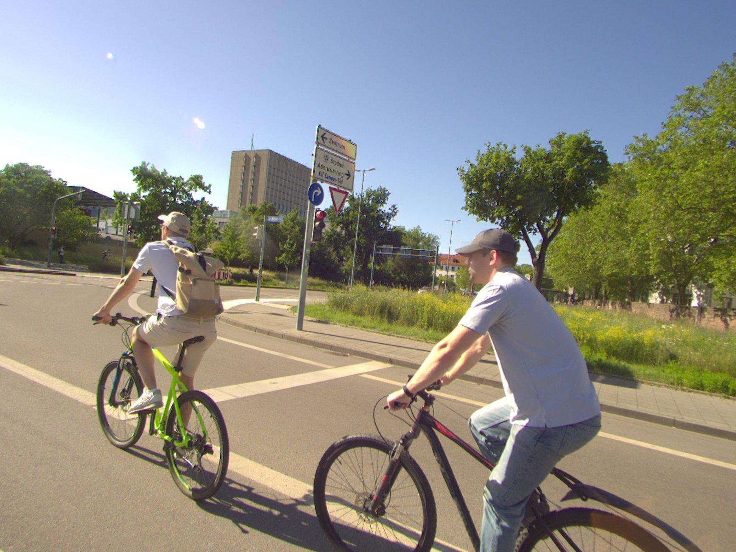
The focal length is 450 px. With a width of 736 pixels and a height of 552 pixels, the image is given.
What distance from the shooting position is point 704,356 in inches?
432

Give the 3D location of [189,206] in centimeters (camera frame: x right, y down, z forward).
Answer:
(-2184, -812, 5486)

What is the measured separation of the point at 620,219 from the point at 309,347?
37111mm

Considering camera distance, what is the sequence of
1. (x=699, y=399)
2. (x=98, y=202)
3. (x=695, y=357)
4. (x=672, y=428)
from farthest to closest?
1. (x=98, y=202)
2. (x=695, y=357)
3. (x=699, y=399)
4. (x=672, y=428)

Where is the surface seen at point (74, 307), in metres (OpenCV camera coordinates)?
(-7.83, 0.81, 11.79)

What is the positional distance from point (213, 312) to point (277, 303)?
1640 centimetres

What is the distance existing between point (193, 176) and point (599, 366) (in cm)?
5859

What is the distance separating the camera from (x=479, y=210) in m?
26.6

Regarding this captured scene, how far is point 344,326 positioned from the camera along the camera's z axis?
13775 millimetres

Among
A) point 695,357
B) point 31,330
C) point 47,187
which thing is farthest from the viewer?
point 47,187

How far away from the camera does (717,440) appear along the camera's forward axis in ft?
22.2

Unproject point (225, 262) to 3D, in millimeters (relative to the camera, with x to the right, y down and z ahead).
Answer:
(-1006, -88, 3159)

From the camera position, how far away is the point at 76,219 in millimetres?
45617

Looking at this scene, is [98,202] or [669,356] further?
[98,202]

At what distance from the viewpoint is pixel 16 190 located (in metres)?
36.3

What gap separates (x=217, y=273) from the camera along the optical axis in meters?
3.00

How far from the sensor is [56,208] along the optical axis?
123ft

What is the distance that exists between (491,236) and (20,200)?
45.0 m

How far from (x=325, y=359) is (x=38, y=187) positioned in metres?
40.8

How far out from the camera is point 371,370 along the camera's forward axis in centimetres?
868

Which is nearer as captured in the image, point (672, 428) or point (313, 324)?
point (672, 428)

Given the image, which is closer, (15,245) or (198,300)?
(198,300)

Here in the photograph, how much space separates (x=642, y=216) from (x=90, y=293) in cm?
3557
